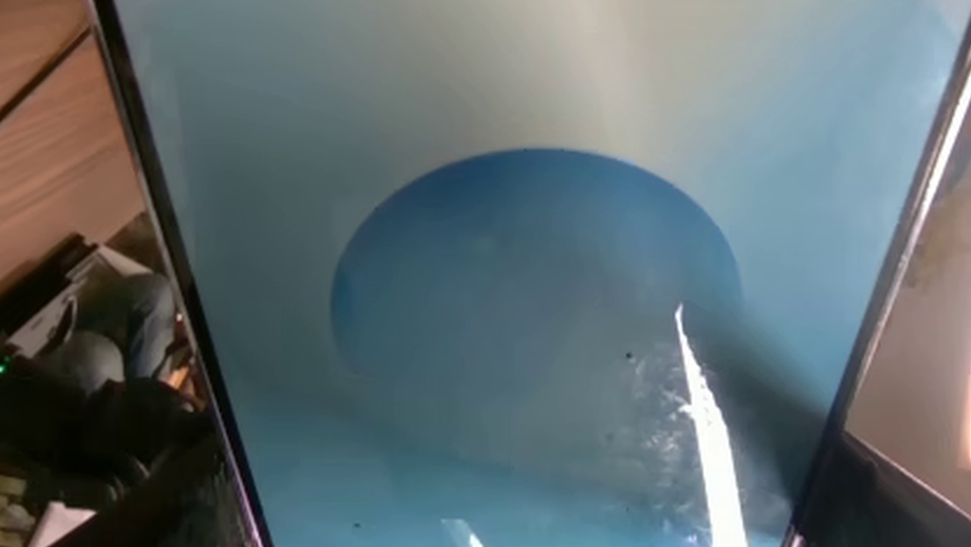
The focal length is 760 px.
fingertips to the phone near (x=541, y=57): 5.7 centimeters
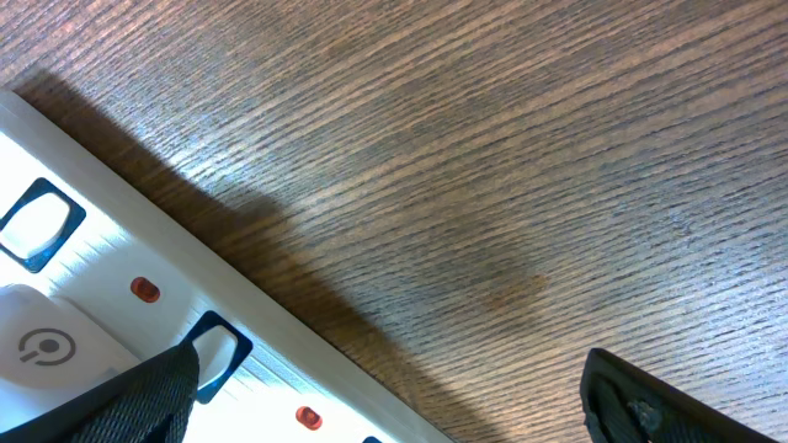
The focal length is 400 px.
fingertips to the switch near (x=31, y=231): 9.5 centimeters
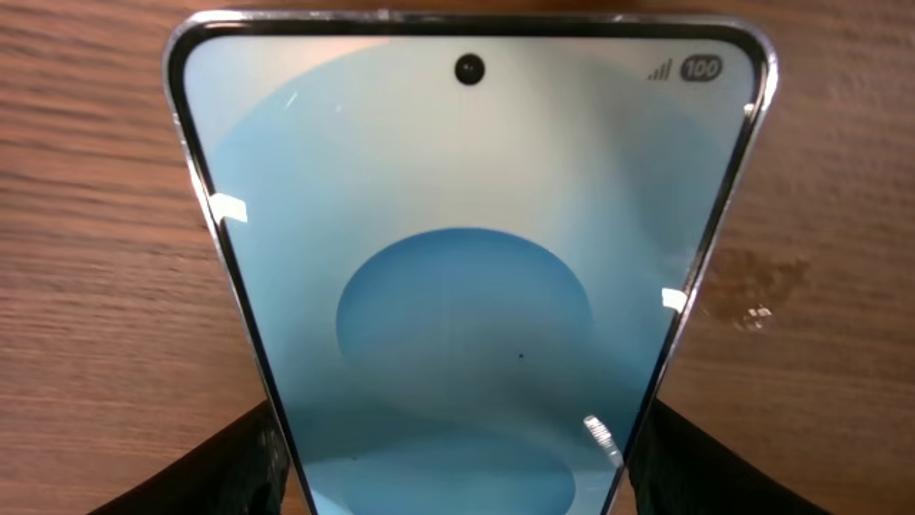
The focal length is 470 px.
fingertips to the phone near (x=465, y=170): 5.7 centimeters
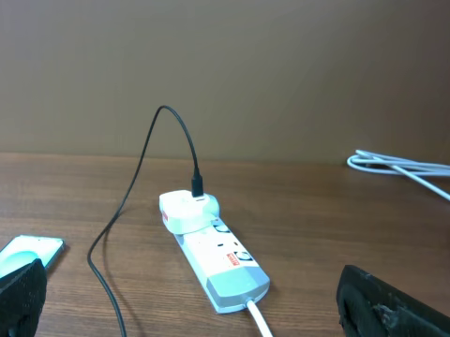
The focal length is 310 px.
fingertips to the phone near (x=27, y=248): 34.3 centimeters
